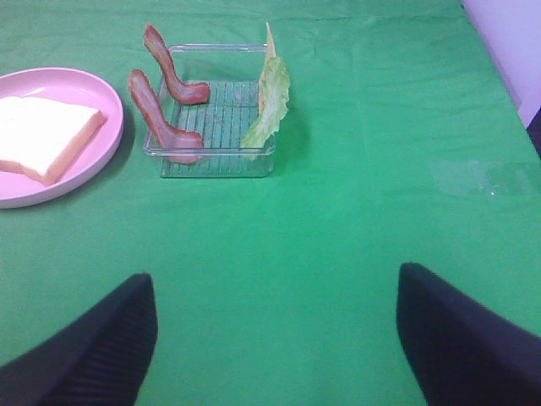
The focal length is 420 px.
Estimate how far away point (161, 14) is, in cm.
66.8
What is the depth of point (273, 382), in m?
0.325
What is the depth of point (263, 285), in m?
0.376
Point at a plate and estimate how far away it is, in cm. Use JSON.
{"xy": [66, 85], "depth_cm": 53.4}
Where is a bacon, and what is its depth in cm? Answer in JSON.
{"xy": [188, 93], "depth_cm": 52.9}
